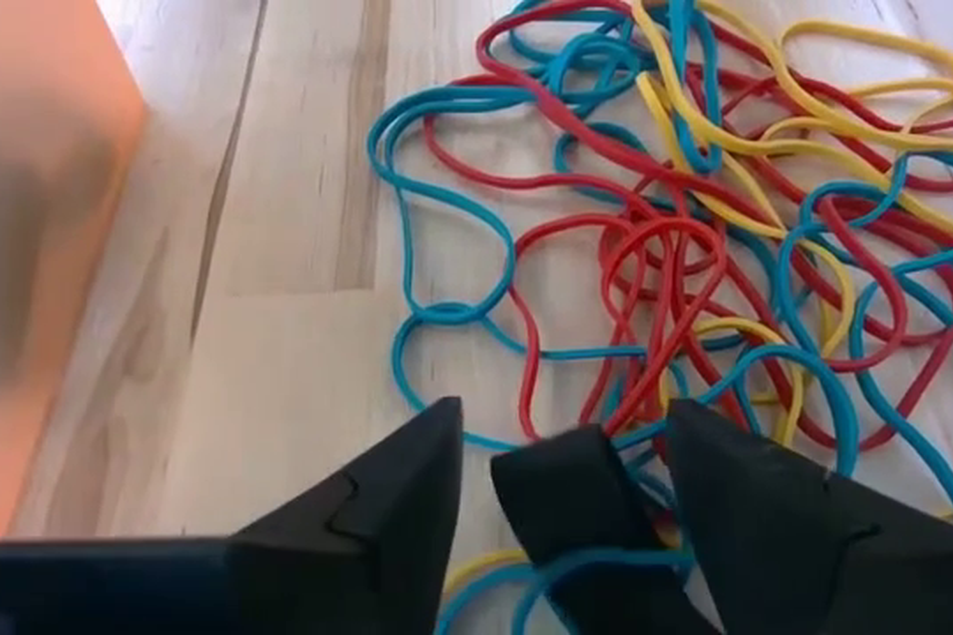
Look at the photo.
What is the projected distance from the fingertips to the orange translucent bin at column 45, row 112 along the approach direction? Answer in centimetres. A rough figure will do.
5
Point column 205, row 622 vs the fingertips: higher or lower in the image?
lower
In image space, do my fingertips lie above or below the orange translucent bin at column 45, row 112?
below
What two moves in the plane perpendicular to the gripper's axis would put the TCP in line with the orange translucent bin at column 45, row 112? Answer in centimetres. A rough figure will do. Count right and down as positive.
(-12, -6)
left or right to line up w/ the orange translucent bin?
left
